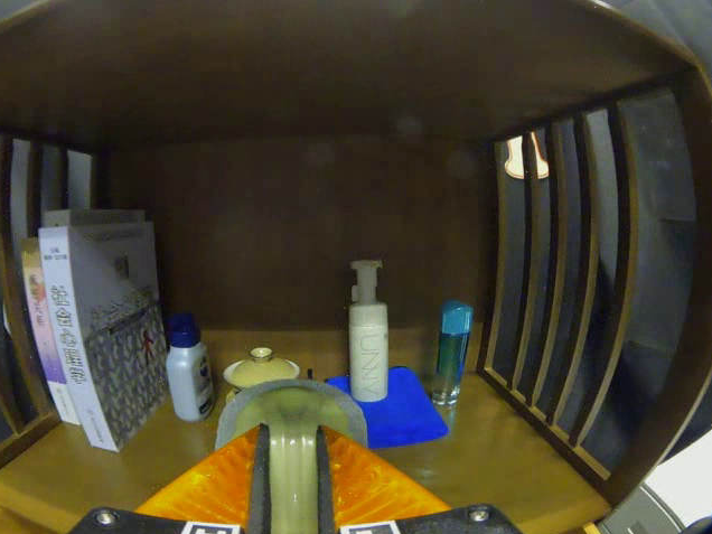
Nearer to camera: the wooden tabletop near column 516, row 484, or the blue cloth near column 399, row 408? The wooden tabletop
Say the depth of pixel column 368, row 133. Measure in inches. 16.8 inches
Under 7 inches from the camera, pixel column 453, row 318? No
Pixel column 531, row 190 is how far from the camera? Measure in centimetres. 36.4 centimetres
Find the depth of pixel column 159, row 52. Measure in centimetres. 16.7 centimetres
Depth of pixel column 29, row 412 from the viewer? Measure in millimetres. 231 millimetres
